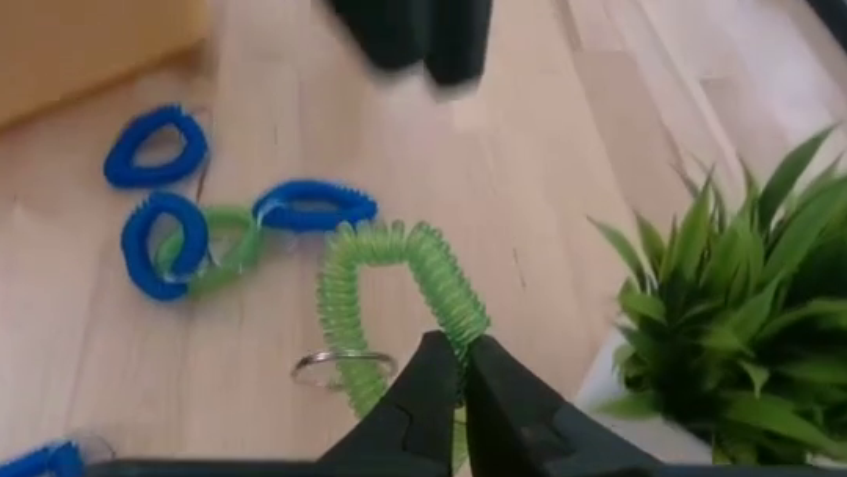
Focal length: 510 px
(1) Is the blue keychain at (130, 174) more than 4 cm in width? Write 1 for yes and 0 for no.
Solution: 1
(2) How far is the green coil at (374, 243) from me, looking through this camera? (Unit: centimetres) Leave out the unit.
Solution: 11.0
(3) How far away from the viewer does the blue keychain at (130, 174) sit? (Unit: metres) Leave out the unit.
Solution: 0.258
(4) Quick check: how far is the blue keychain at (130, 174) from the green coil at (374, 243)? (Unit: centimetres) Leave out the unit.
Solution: 20.5
